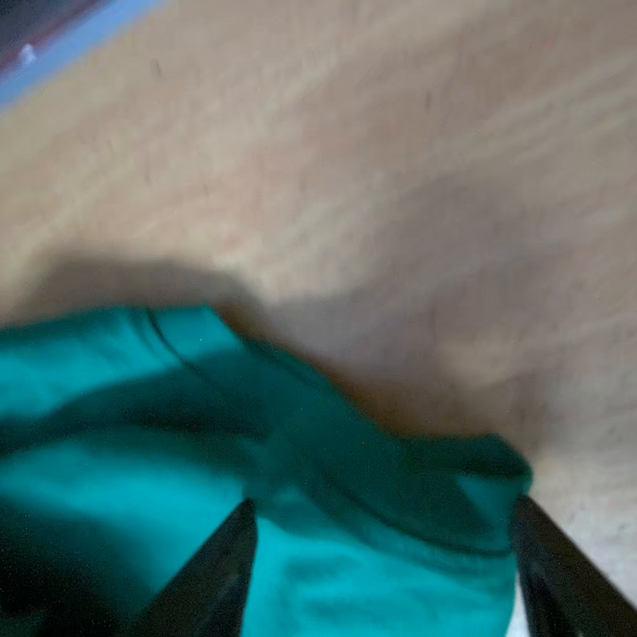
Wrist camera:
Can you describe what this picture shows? A blurry close-up shows a teal-green piece of fabric on a light wood-look surface, with dark gripper fingers at the bottom edge.
Is the green cloth at (x=108, y=497) on the left or right of the gripper as seen in the photo? Left
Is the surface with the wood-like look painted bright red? No, that surface is a light brown or tan colour.
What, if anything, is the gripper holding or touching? Its fingers appear to be at the green fabric, but it isn't clear whether they are gripping it.
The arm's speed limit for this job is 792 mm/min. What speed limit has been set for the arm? 792 mm/min
